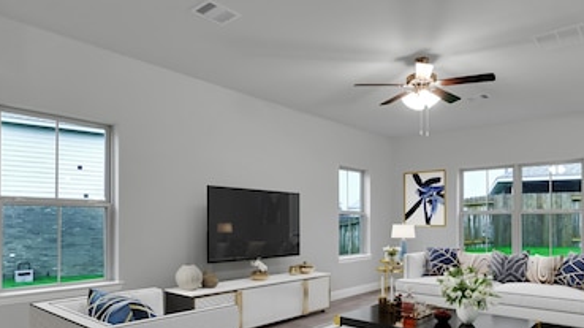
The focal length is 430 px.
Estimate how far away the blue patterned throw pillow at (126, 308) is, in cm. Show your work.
Edges: (87, 301), (156, 316)
True span ≈ 33.8 cm
Span in the image = √((156 - 87)² + (316 - 301)²) = 71 px
Distance from the camera = focal length · true span / span in the image = 430 · 33.8 / 71 = 204.7 cm
